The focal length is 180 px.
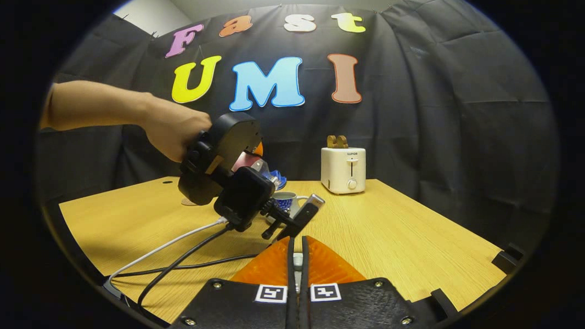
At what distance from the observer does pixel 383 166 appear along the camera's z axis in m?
0.743

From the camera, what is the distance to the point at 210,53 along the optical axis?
0.716 meters

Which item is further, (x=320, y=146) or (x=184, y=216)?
(x=320, y=146)

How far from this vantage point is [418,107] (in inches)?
23.57

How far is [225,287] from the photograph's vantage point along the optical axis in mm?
59

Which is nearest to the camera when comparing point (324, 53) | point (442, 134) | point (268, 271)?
point (268, 271)

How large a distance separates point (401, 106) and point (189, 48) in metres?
1.271

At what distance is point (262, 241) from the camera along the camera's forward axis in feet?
0.878

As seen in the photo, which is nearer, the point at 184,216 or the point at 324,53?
the point at 184,216

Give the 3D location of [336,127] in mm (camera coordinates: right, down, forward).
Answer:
(195, -187, 750)

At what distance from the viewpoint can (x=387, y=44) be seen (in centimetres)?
63.7

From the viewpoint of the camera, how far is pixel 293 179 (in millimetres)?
786

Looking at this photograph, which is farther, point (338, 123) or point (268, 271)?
point (338, 123)

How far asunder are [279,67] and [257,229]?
2.586 ft

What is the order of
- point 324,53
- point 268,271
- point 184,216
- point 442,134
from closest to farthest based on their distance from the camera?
point 268,271, point 184,216, point 442,134, point 324,53

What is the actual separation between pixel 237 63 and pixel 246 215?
885 millimetres

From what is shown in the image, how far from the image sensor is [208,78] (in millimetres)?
715

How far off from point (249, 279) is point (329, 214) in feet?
1.081

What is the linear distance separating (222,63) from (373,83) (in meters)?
0.787

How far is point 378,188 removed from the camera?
1.905ft

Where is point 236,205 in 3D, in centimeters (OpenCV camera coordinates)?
(-5.6, 4.7, 16.5)

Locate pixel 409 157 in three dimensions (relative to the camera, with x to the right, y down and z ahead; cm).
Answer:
(52.3, -3.3, 65.6)

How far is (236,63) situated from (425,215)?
1025 mm
